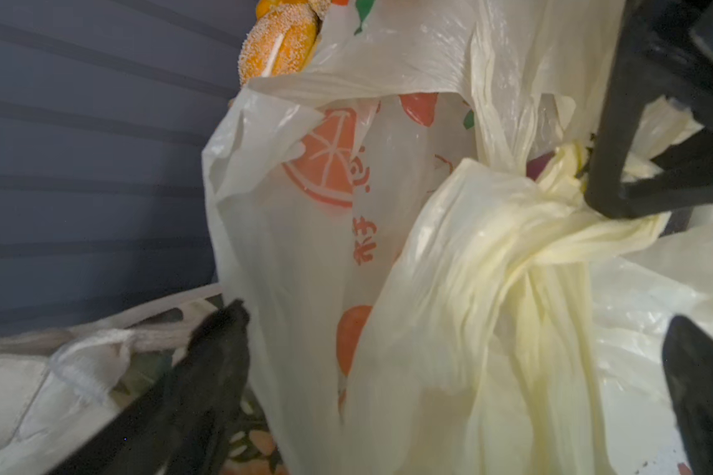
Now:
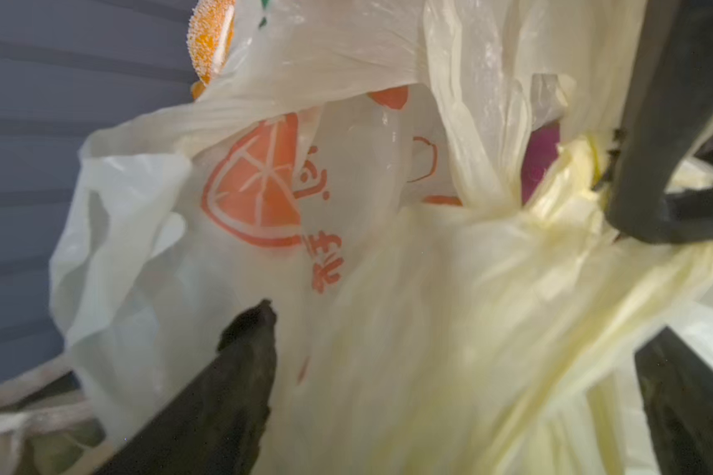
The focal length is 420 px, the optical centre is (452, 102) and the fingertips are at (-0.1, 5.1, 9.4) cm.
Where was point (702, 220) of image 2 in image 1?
[645, 198]
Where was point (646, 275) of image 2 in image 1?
[606, 224]
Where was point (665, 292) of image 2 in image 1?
[618, 235]
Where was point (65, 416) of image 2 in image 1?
[156, 340]
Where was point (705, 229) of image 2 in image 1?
[648, 205]
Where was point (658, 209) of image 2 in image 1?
[617, 189]
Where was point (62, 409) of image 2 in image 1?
[156, 333]
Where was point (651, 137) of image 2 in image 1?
[610, 133]
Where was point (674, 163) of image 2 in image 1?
[625, 152]
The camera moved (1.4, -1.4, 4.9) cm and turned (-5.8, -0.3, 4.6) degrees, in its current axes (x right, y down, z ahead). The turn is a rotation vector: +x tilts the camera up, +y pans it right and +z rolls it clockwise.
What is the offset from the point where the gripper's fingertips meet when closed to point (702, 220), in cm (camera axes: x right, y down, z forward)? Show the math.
Same point in image 1: (645, 198)
Lens distortion: small
Corrected for the turn = (645, 198) rotated by (5.8, 0.3, -4.6) degrees = (650, 139)
Disparity in y = 139 − 220 = -81 px
Pixels from centre = 139 − 102 = 37 px
Depth = (focal length × move down − pixels from centre × move ahead) / disparity = (420 × (-1.4) − 37 × 4.9) / (-81) = (-588 − 181.3) / (-81) = -769.3 / (-81) = 9.5 cm
Right of the camera ≈ 5.7 cm
Down from the camera ≈ 2.5 cm
Offset = (right, down, depth) − fingertips = (5.7, 2.5, 9.5) − (-0.1, 5.1, 9.4) = (5.8, -2.6, 0.1) cm
If I closed now, would that point be between the fingertips? no
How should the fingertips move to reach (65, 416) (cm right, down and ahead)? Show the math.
Same point in image 1: (156, 340)
Lens distortion: small
Corrected for the turn = (156, 340) rotated by (5.8, 0.3, -4.6) degrees = (192, 307)
Disparity in x = 192 − 65 = 127 px
Pixels from centre = 192 − 452 = -260 px
Depth = (focal length × move right − pixels from centre × move ahead) / disparity = (420 × 1.4 − (-260) × 4.9) / 127 = (588 − (-1274)) / 127 = 1862 / 127 = 14.7 cm
Right of the camera ≈ -13.6 cm
Down from the camera ≈ 10.3 cm
Offset = (right, down, depth) − fingertips = (-13.6, 10.3, 14.7) − (-0.1, 5.1, 9.4) = (-13.5, 5.2, 5.3) cm
If I closed now, would that point be between the fingertips? no
